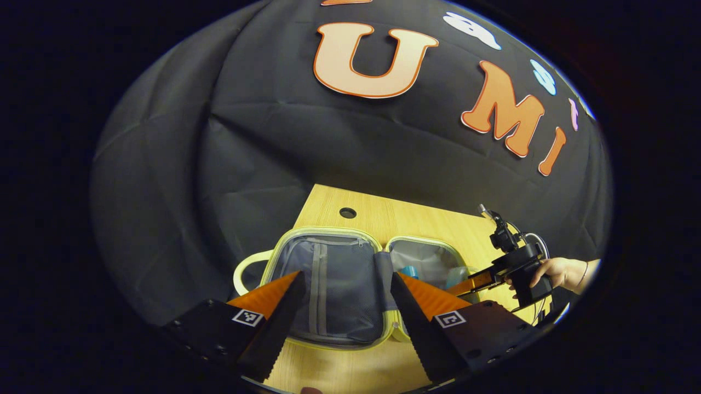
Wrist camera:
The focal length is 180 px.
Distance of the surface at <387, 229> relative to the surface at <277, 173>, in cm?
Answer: 46.7
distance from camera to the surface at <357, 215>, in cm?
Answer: 58.7
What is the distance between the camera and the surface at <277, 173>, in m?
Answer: 0.631
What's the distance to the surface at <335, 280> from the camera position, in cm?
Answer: 31.8
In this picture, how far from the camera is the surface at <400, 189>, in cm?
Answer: 63.8
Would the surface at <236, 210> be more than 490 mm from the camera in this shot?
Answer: Yep
